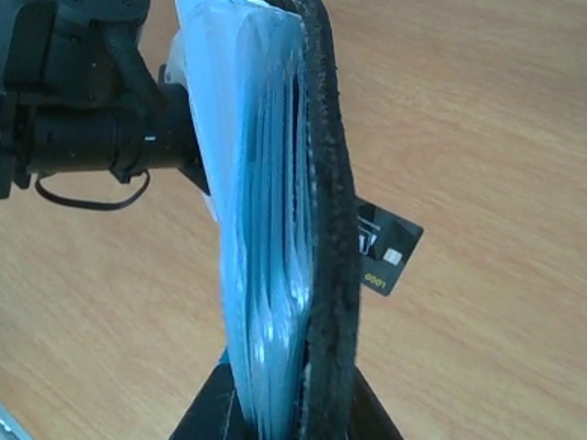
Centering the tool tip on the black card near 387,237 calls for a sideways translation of 71 mm to the right.
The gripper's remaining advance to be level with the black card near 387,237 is 287 mm.
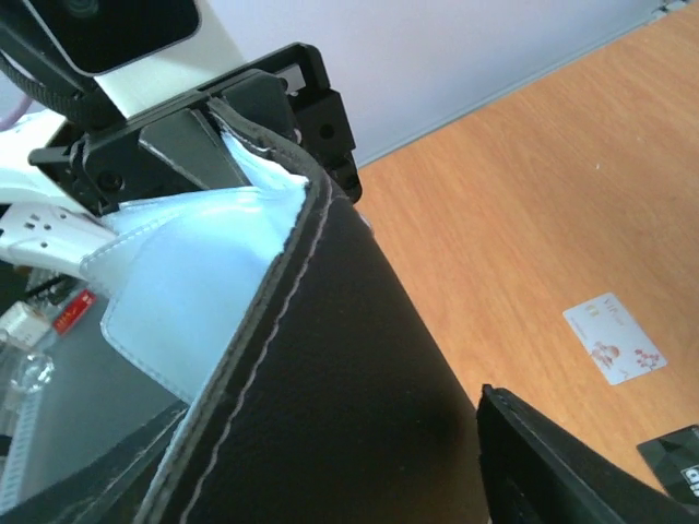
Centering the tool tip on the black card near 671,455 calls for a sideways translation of 268 mm to the right.
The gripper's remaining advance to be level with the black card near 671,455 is 179 mm.
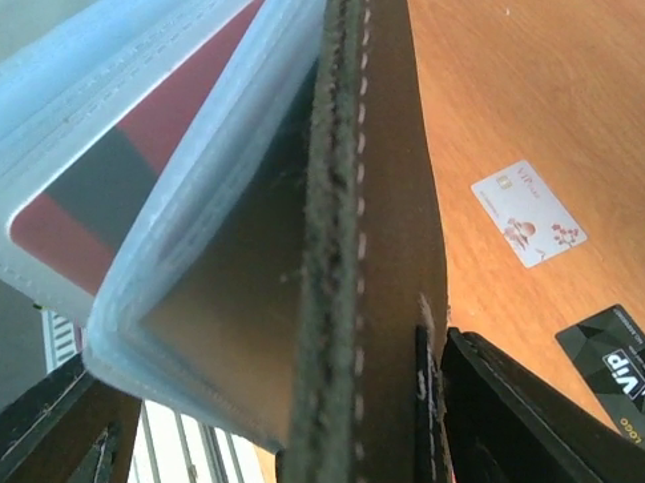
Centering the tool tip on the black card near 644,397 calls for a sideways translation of 239 mm to the right.
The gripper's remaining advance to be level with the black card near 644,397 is 180 mm.
